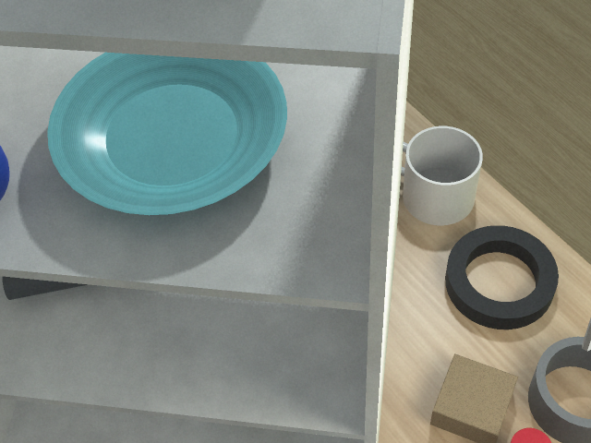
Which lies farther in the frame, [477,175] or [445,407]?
[477,175]

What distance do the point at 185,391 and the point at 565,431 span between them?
1.230ft

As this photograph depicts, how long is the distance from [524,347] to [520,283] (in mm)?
76

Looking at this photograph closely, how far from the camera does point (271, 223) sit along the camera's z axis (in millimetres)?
549

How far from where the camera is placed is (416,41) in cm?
219.7

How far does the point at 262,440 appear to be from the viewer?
88.2cm

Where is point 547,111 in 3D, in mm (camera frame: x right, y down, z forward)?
(563, -247, 2051)

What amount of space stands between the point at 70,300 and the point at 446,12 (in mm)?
1697

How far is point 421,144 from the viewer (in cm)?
102.1

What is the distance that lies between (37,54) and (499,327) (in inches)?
21.39

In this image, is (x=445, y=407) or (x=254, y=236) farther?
(x=445, y=407)

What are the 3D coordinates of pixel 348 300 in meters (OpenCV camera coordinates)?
(0.030, 0.045, 0.517)

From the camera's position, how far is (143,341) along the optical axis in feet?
2.392

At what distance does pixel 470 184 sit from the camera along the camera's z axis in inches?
38.46

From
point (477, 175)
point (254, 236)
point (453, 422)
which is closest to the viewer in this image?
point (254, 236)

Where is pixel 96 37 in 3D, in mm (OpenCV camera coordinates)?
(-80, -74, 368)

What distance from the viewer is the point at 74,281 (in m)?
0.541

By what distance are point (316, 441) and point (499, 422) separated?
173 millimetres

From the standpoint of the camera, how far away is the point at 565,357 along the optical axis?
901 millimetres

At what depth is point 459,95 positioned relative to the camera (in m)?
2.091

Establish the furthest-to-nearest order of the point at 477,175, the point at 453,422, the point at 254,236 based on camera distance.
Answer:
1. the point at 477,175
2. the point at 453,422
3. the point at 254,236

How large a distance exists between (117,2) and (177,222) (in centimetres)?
19.7
